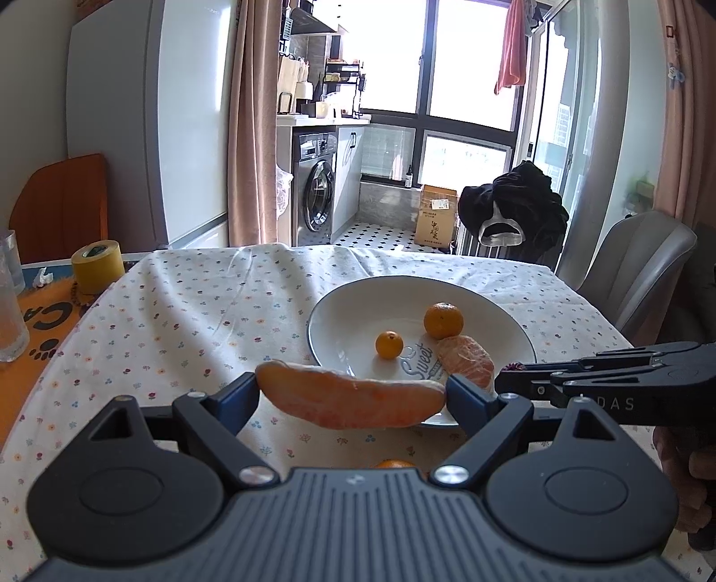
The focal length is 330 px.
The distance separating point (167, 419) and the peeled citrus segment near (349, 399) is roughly 7 cm.
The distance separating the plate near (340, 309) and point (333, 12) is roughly 238 cm.
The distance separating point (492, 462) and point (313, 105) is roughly 209 cm.
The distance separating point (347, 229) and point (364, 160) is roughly 67 cm.
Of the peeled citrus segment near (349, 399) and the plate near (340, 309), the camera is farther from the plate.
